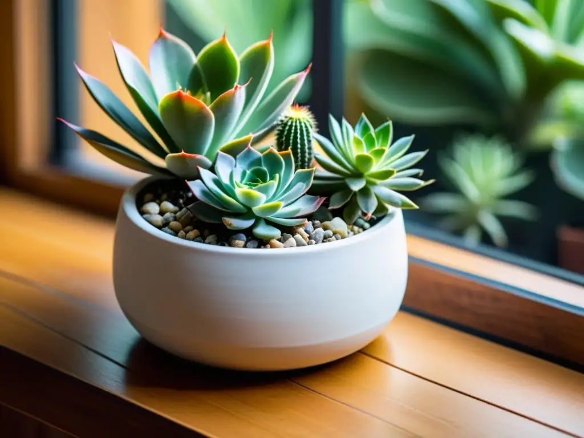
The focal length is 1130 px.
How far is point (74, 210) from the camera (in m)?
0.982
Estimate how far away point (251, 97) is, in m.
0.698
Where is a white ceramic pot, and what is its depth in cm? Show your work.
Pixel: (258, 292)
Endpoints: (116, 288), (400, 299)
Size in pixels = √((400 − 116)² + (299 − 288)²) = 284 px
Actual size ≈ 16.2 cm
Distance from the camera = focal length × actual size / size in pixels = 1130 × 16.2 / 284 = 64.5 cm
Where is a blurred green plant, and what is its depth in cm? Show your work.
Pixel: (481, 189)
Endpoints: (469, 243), (493, 137)
Size in pixels = √((493 − 469)² + (243 − 137)²) = 109 px
Actual size ≈ 11.5 cm
Distance from the camera = focal length × actual size / size in pixels = 1130 × 11.5 / 109 = 119.2 cm
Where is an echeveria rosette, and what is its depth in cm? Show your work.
Pixel: (190, 103)
Endpoints: (69, 126), (305, 77)
Size in pixels = √((305 − 69)² + (126 − 77)²) = 241 px
Actual size ≈ 14.8 cm
Distance from the camera = focal length × actual size / size in pixels = 1130 × 14.8 / 241 = 69.4 cm
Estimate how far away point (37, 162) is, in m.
1.029
